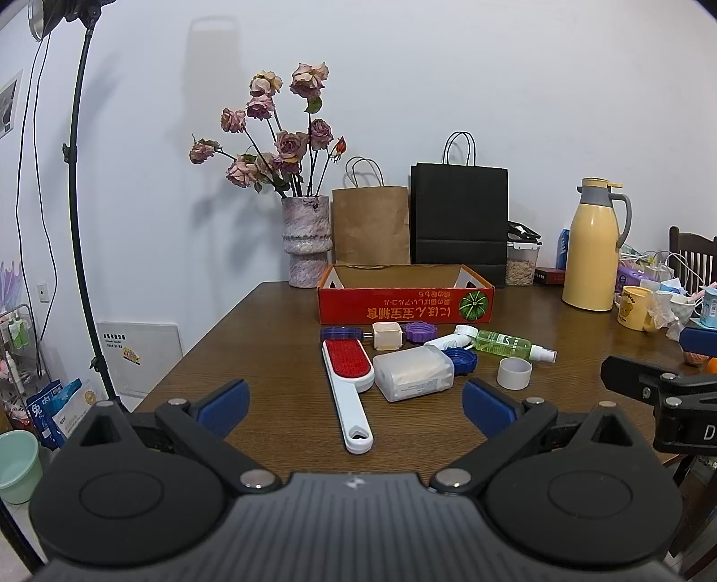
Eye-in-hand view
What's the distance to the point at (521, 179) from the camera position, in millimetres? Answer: 887
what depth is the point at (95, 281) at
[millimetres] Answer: 1001
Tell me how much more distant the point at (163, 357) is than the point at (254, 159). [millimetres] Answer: 279
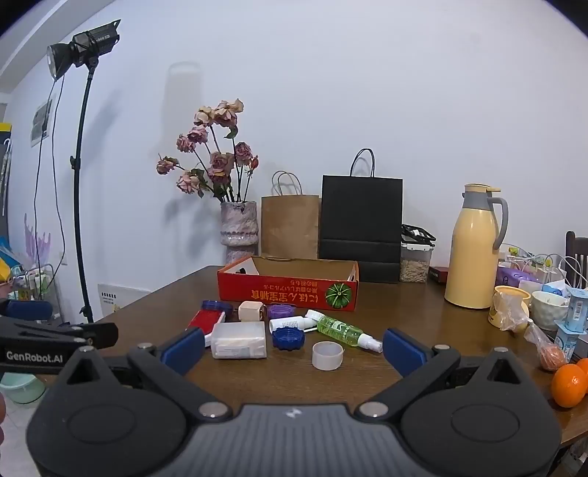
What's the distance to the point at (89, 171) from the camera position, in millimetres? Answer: 1093
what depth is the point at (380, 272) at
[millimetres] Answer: 824
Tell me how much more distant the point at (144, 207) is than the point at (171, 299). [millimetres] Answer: 431
